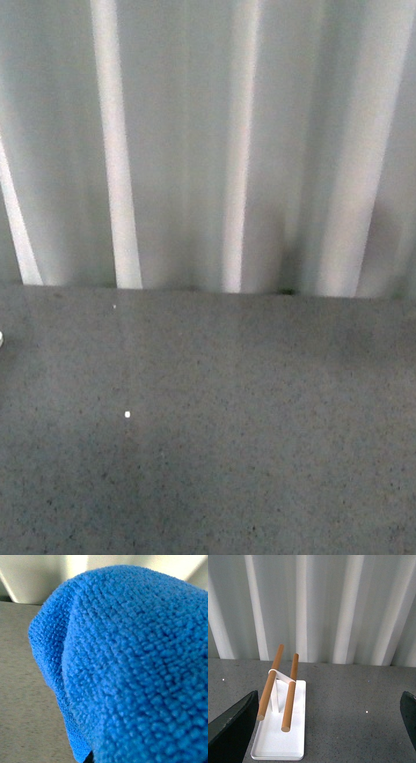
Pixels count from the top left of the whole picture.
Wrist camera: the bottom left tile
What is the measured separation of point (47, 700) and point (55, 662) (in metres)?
0.340

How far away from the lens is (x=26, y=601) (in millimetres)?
453

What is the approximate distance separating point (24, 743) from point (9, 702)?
0.310ft

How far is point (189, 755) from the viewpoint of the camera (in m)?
0.042

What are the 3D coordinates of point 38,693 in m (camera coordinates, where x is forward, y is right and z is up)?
(0.396, -0.150, -0.077)

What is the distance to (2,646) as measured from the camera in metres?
0.414

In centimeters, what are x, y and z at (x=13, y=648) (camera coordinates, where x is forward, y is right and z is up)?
(41.7, -21.4, 2.5)

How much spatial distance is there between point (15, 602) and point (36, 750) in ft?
1.180

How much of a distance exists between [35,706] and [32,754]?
98mm

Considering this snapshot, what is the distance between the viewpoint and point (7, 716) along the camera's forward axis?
14.71 inches

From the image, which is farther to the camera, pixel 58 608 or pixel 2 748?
pixel 2 748

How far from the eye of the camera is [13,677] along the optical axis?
39.8cm

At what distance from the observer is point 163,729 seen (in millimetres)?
49

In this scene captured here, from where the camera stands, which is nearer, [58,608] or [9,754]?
[58,608]

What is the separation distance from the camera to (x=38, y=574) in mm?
390

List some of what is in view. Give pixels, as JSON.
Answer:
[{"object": "towel", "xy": [146, 667]}]

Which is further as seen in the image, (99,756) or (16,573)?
(16,573)

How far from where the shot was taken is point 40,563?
367mm
